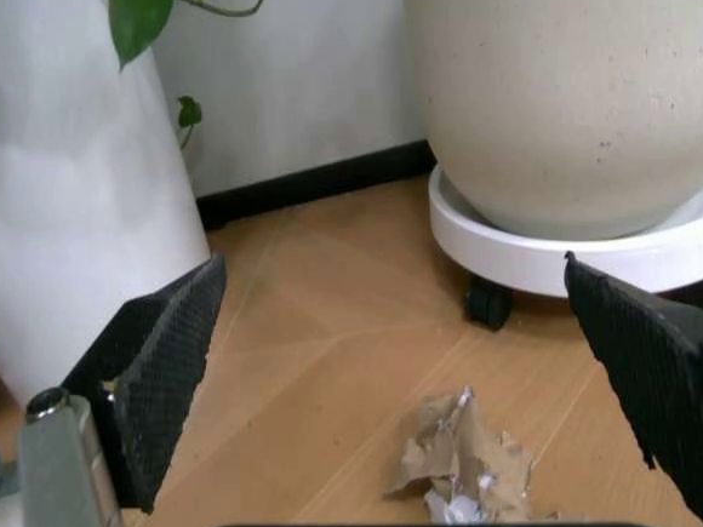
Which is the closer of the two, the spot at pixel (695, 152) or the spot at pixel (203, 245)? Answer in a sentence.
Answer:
That would be the spot at pixel (695, 152).
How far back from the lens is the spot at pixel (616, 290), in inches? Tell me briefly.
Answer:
Roughly 3.9 in.
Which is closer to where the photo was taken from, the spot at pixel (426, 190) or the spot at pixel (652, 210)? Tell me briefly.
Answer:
The spot at pixel (652, 210), it seems.
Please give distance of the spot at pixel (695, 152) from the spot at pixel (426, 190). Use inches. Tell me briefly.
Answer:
About 20.9 in apart.
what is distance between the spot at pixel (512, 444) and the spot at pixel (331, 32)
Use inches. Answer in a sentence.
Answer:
My estimate is 28.4 in.
